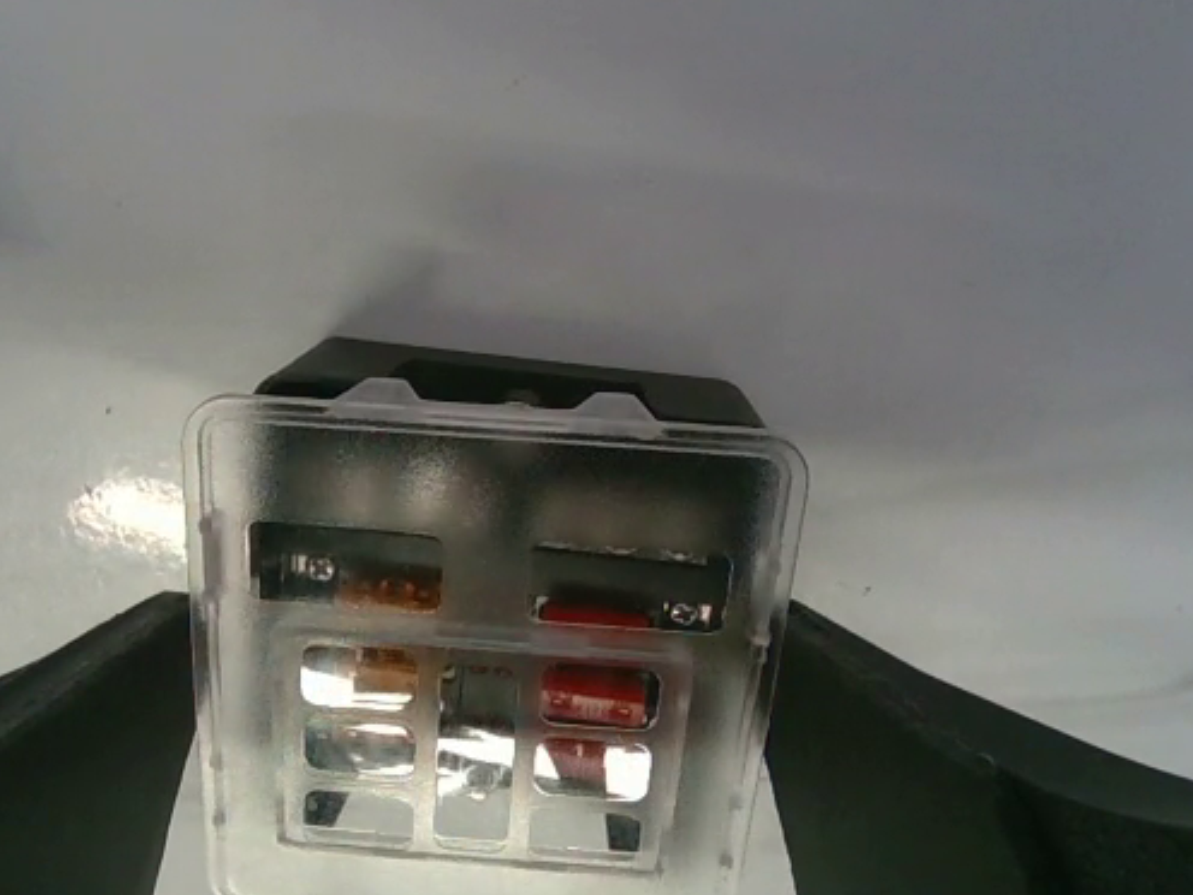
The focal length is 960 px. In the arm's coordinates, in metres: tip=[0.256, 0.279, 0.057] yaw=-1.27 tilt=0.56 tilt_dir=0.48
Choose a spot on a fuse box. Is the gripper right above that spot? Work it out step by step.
Fuse box: at (487, 624)
Where the gripper would land: (456, 625)
Error right in the image ≈ 0.006 m
Error up in the image ≈ 0.003 m
Image right, in the arm's axes = (cos(yaw), sin(yaw)) = (cos(-1.27), sin(-1.27)) = (0.296, -0.955)
Image up, in the arm's axes = (-sin(yaw), cos(yaw)) = (0.955, 0.296)
Move = error right × image right + error up × image up = 0.006 × (0.296, -0.955) + 0.003 × (0.955, 0.296) = (0.005, -0.005) m
Goal = tip + move = (0.256, 0.279) + (0.005, -0.005) = (0.261, 0.274) m
Length of the move = √(0.005² + (-0.005)²) = 0.007 m
Lined up (within 0.02 m)? 0.007 < 0.02, so yes
